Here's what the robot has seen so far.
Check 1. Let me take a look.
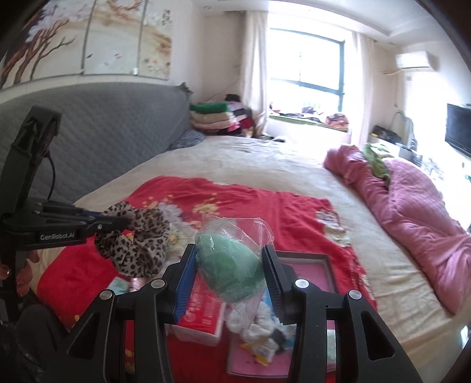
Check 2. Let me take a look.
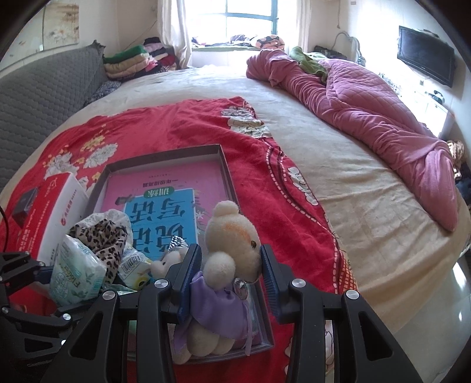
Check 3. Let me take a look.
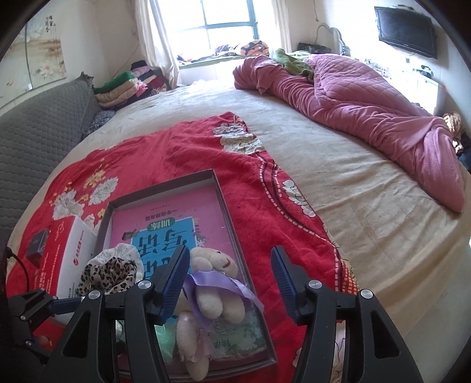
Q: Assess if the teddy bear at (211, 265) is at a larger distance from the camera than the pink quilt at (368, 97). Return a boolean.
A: False
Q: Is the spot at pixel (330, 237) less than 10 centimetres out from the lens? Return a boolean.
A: False
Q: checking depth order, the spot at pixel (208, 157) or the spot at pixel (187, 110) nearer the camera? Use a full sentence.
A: Measured from the camera, the closer of the spot at pixel (208, 157) and the spot at pixel (187, 110) is the spot at pixel (208, 157).
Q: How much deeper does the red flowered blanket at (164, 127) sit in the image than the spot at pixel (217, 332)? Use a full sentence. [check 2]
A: The distance from the camera to the red flowered blanket at (164, 127) exceeds that to the spot at pixel (217, 332) by 34.9 centimetres.
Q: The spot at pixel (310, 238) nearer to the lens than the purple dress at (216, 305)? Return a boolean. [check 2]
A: False
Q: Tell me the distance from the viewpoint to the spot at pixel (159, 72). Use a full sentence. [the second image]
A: The distance between the camera and the spot at pixel (159, 72) comes out to 143.0 centimetres.
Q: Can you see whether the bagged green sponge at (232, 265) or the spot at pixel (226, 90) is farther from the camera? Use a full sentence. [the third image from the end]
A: Between the bagged green sponge at (232, 265) and the spot at pixel (226, 90), the one lying at greater depth is the spot at pixel (226, 90).
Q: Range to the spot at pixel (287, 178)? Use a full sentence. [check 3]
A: The spot at pixel (287, 178) lies at roughly 30.7 centimetres from the camera.
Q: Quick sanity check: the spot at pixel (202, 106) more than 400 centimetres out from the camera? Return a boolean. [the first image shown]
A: False
